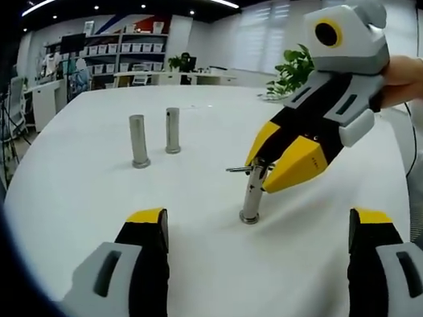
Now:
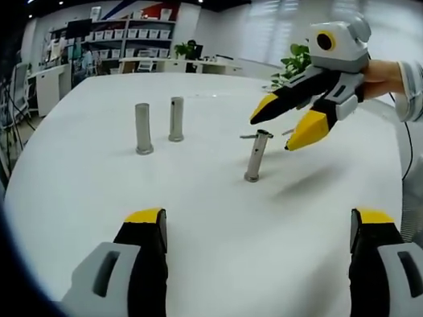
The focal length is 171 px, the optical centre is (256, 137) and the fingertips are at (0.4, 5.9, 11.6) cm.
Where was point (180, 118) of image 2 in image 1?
[176, 129]
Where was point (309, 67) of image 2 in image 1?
[312, 75]
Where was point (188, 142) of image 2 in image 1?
[186, 153]
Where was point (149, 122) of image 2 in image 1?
[145, 134]
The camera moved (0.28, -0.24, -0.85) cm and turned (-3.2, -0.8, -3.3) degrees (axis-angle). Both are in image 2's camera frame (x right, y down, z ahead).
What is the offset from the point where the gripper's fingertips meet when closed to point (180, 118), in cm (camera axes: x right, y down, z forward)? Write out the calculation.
Same point in image 1: (176, 129)
Lens distortion: small
Without the rotation = (176, 129) rotated by (3.2, 0.8, 3.3) degrees = (179, 115)
Shift in y = 115 - 118 = -3 px, too small to triangulate
Depth by eye ≈ 23.5 cm
Right of the camera ≈ -11.3 cm
Down from the camera ≈ -2.8 cm
Offset = (right, down, depth) - fingertips = (-11.3, -2.8, 23.5) - (0.4, 5.9, 11.6) = (-11.7, -8.7, 11.9) cm
Between the fingers? no
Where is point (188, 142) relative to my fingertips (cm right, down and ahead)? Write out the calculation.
Same point in image 1: (186, 153)
Lens distortion: small
Without the rotation = (186, 153) rotated by (3.2, 0.8, 3.3) degrees = (188, 139)
Shift in y = 139 - 142 = -3 px, too small to triangulate
Depth by eye ≈ 25.0 cm
Right of the camera ≈ -10.5 cm
Down from the camera ≈ 0.7 cm
Offset = (right, down, depth) - fingertips = (-10.5, 0.7, 25.0) - (0.4, 5.9, 11.6) = (-10.9, -5.2, 13.4) cm
Between the fingers? no
